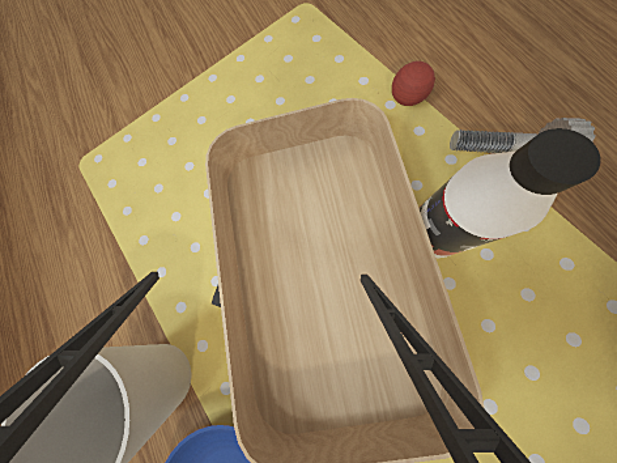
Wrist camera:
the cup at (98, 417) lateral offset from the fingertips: Left: 14.6 centimeters.
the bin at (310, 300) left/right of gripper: Right.
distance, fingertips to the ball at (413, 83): 26.6 centimeters.
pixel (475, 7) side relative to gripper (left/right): Right.
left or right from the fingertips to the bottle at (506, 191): Right.
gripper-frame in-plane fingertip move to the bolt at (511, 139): Right: 22.8 centimeters; up: 6.2 centimeters.
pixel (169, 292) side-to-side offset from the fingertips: Left: 11.4 centimeters.
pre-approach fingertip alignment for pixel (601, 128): Right: 34.1 centimeters; up: 7.2 centimeters.
